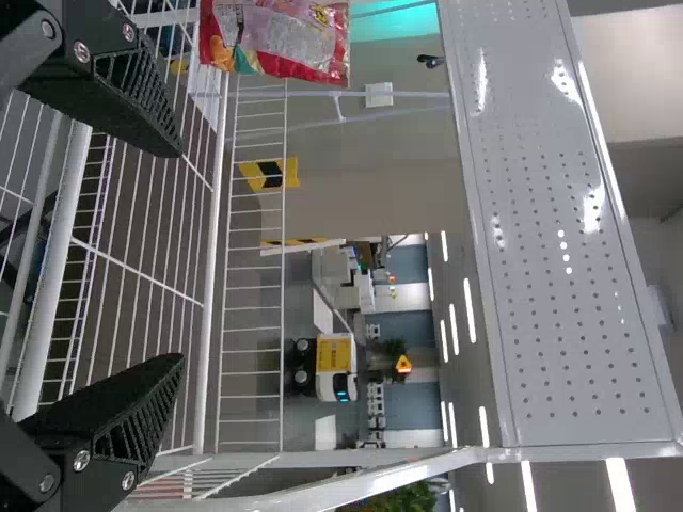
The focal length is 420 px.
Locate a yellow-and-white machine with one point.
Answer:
(333, 368)

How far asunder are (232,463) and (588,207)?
52.5cm

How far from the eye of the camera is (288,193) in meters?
1.938

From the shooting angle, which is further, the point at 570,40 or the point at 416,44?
the point at 416,44

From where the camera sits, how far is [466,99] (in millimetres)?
596

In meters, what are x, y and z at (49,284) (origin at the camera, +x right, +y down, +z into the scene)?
(-0.204, 0.021, 0.287)

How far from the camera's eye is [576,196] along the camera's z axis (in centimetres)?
53.6

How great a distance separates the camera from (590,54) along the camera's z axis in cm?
178.5

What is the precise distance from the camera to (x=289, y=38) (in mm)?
583

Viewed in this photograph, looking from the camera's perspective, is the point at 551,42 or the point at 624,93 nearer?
the point at 551,42

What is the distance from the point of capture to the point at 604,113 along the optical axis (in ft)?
5.524

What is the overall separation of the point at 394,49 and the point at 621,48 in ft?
3.173

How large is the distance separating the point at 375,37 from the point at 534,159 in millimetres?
1702

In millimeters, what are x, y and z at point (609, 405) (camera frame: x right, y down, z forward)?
(288, 167, 455)

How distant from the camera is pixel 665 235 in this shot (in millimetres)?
2294

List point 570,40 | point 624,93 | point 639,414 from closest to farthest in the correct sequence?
point 639,414 → point 570,40 → point 624,93

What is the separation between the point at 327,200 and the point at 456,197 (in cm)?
62.3

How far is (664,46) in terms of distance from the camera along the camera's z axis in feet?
5.756
